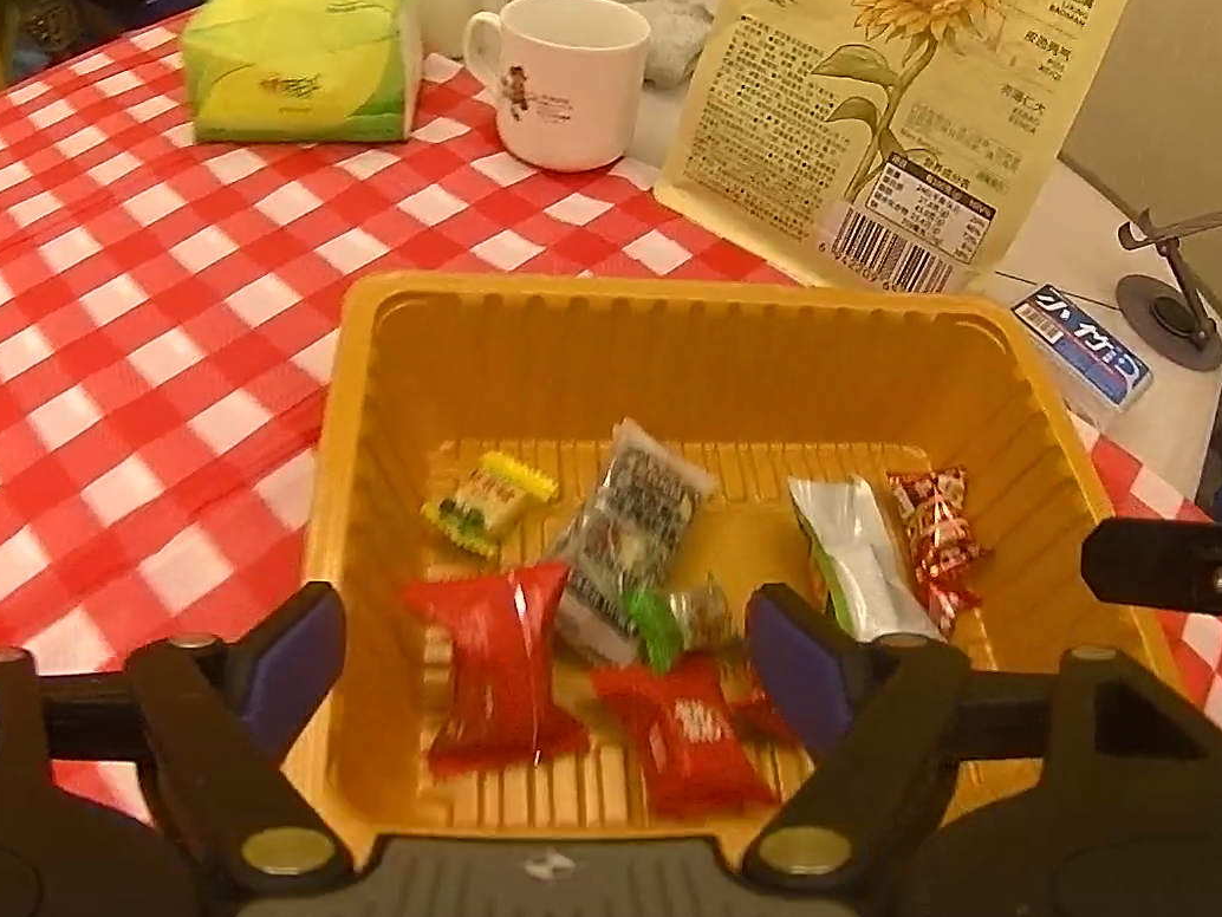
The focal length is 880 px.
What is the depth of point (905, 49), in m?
0.390
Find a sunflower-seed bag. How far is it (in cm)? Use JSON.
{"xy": [915, 38], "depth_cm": 38.6}
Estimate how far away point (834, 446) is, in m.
0.375
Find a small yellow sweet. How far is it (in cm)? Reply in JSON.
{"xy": [489, 502], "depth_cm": 32.7}
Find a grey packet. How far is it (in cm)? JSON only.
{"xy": [631, 529], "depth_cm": 30.7}
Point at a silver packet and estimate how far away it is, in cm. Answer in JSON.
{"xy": [862, 553], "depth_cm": 30.7}
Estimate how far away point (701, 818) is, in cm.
24.8
